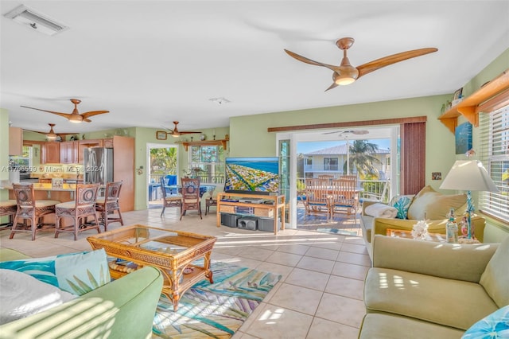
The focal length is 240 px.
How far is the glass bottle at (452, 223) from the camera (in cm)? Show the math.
Endpoints: (451, 208), (452, 243)
Real size ≈ 28.5 cm
Size in pixels = √((452 − 451)² + (243 − 208)²) = 35 px
Depth = focal length × real size / size in pixels = 240 × 28.5 / 35 = 195.4 cm
